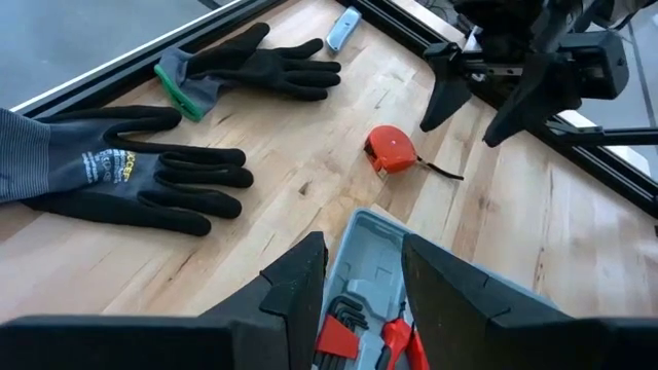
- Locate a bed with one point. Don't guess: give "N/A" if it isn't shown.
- N/A
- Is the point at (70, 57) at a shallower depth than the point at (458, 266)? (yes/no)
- no
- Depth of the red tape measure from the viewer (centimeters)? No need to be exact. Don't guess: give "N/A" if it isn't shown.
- I'd estimate 39 cm.
